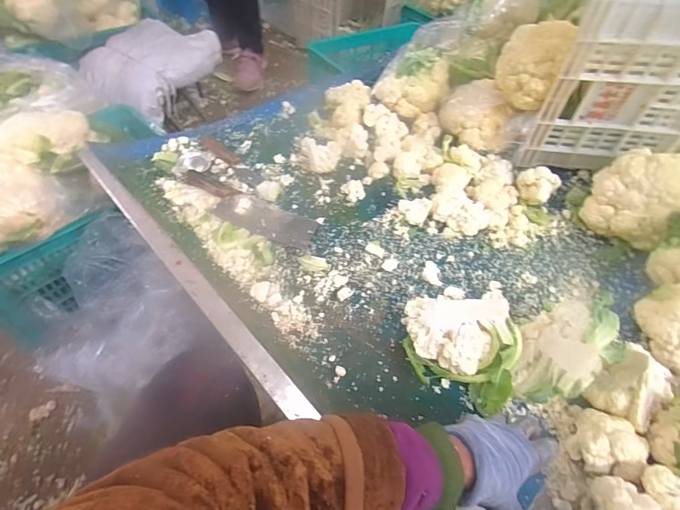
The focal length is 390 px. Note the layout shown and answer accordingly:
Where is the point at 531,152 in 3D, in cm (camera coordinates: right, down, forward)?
(38.7, -20.7, 79.1)

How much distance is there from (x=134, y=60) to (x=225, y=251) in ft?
3.160

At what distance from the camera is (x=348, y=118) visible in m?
0.845

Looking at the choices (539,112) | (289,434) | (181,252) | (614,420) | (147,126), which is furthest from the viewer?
(147,126)

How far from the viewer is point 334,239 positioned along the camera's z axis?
0.672 meters

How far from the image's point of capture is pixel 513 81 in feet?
2.317

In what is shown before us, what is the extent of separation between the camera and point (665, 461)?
1.492 feet

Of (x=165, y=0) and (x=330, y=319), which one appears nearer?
(x=330, y=319)

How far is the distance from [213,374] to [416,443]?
232 millimetres

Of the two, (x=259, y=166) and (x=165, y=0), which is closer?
(x=259, y=166)

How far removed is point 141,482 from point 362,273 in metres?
0.428

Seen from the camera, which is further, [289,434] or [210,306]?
[210,306]

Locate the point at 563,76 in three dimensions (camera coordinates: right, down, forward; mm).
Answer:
(374, -298, 653)

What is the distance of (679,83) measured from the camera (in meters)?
0.648

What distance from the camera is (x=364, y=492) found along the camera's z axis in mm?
306

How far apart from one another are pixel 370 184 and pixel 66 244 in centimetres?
63.3

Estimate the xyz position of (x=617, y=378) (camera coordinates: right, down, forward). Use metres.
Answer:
(0.367, 0.164, 0.517)

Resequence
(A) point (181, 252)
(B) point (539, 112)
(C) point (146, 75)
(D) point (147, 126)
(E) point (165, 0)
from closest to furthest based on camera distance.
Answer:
(A) point (181, 252) → (B) point (539, 112) → (D) point (147, 126) → (C) point (146, 75) → (E) point (165, 0)

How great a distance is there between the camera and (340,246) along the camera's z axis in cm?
66.3

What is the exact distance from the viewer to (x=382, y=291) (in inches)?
24.18

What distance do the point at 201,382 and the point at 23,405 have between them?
0.660 meters

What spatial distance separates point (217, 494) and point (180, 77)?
49.47 inches

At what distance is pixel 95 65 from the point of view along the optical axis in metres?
1.235
